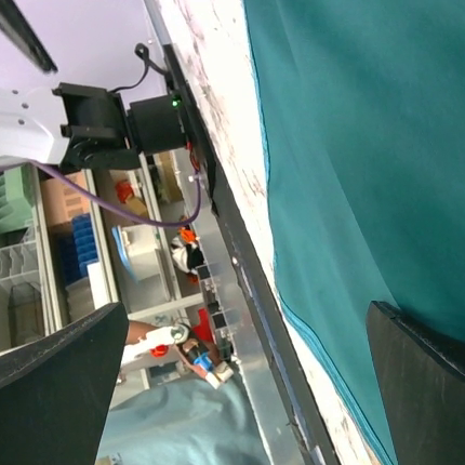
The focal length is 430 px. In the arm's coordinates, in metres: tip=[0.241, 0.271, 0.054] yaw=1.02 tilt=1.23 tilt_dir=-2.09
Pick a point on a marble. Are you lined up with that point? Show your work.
Marble: at (206, 23)
Going straight down, the gripper lands at: (357, 276)
Gap right in the picture ≈ -0.229 m
Gap up in the picture ≈ 0.000 m
Picture right, in the arm's axes = (cos(yaw), sin(yaw)) = (cos(1.02), sin(1.02)) = (0.523, 0.852)
Picture up, in the arm's axes = (-sin(yaw), cos(yaw)) = (-0.852, 0.523)
Move = gap right × picture right + gap up × picture up = -0.229 × (0.523, 0.852) + 0.000 × (-0.852, 0.523) = (-0.120, -0.195) m
Goal = tip + move = (0.241, 0.271) + (-0.120, -0.195) = (0.121, 0.076) m
Distance to move = √((-0.120)² + (-0.195)²) = 0.229 m
Lined up (within 0.02 m)? 0.229 ≥ 0.02, so no
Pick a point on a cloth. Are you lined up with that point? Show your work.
Cloth: at (436, 120)
Going straight down, the gripper lands at: (357, 276)
Gap right in the picture ≈ 0.014 m
Gap up in the picture ≈ 0.075 m
Picture right, in the arm's axes = (cos(yaw), sin(yaw)) = (cos(1.02), sin(1.02)) = (0.523, 0.852)
Picture up, in the arm's axes = (-sin(yaw), cos(yaw)) = (-0.852, 0.523)
Move = gap right × picture right + gap up × picture up = 0.014 × (0.523, 0.852) + 0.075 × (-0.852, 0.523) = (-0.057, 0.051) m
Goal = tip + move = (0.241, 0.271) + (-0.057, 0.051) = (0.184, 0.322) m
Distance to move = √((-0.057)² + 0.051²) = 0.076 m
Lined up (within 0.02 m)? 0.076 ≥ 0.02, so no
